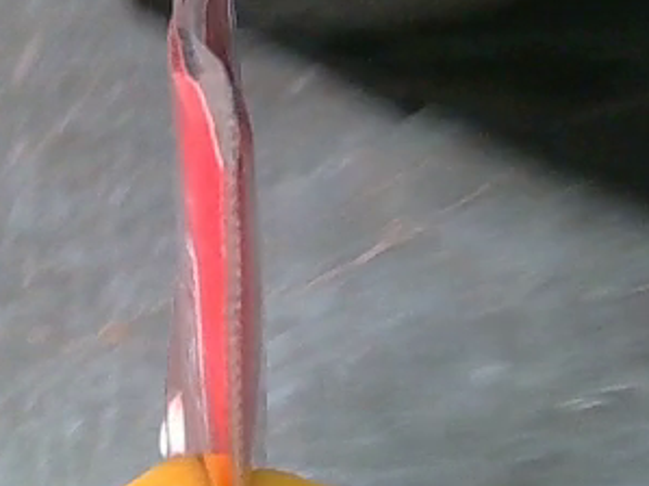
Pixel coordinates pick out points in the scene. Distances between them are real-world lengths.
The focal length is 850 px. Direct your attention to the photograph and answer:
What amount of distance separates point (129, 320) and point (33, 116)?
11.5 centimetres

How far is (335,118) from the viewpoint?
0.296 metres

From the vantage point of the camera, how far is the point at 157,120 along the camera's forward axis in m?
0.338

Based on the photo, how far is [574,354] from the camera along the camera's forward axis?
247mm

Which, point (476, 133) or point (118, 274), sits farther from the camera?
point (118, 274)

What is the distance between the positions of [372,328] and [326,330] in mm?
17

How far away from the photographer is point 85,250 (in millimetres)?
346

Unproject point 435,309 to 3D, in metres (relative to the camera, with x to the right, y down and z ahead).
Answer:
(0.034, 0.020, 0.269)

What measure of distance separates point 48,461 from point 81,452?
0.061 ft

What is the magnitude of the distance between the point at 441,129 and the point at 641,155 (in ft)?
0.214

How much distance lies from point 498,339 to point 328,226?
0.069m

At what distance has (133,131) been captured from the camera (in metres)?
0.344

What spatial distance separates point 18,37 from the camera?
0.390m

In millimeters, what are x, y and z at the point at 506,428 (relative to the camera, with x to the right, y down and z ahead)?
(52, 53, 253)

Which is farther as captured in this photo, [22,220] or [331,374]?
[22,220]

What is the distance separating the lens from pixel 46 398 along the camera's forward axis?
0.346 meters

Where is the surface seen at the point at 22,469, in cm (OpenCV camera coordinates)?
(-12.6, 9.4, 34.7)

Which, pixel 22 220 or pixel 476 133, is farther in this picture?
pixel 22 220

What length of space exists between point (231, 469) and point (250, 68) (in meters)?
0.252

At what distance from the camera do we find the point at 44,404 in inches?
13.63

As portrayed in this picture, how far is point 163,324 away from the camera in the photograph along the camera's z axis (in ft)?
1.055
